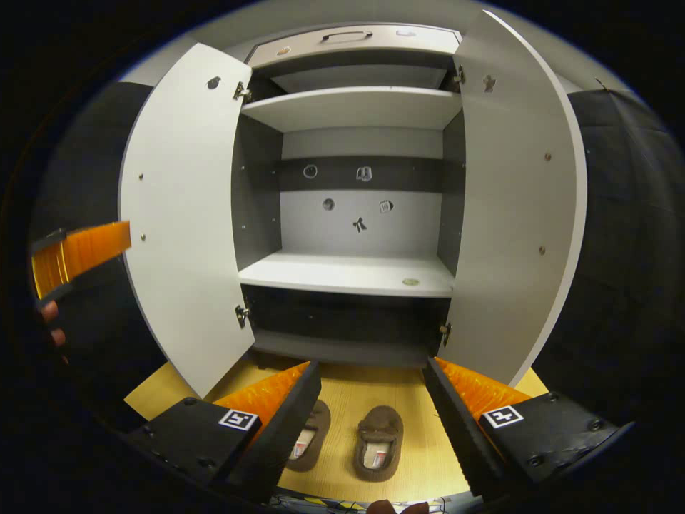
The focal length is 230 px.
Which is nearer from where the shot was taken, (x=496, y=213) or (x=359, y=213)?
(x=496, y=213)

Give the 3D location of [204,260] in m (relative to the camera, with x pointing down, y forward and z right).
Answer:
(0.005, 0.358, -0.250)

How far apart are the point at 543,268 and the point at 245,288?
548mm

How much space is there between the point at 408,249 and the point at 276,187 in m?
0.443

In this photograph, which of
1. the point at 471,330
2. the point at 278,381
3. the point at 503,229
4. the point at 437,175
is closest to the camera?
the point at 278,381

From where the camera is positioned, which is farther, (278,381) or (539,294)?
(539,294)

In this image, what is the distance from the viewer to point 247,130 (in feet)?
1.385

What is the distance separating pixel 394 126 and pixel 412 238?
1.208 feet

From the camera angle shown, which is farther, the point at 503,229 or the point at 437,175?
the point at 437,175

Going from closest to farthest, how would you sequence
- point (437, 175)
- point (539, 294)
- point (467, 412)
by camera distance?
point (467, 412), point (539, 294), point (437, 175)

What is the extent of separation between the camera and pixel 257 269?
0.513 meters

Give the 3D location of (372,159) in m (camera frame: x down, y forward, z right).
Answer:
(-0.303, 0.569, 0.074)

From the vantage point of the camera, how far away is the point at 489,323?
245mm

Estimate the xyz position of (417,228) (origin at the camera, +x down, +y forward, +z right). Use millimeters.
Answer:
(-94, 614, 209)

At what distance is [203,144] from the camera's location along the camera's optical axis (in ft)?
0.961

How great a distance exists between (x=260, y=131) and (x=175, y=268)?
42.3 centimetres

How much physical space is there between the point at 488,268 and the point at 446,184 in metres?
0.342

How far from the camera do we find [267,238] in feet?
2.012

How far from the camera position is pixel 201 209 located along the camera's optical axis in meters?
0.336

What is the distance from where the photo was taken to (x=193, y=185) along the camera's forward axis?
30.1 cm

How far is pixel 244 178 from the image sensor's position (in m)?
0.464

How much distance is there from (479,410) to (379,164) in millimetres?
625

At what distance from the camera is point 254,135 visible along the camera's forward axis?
45.5 cm
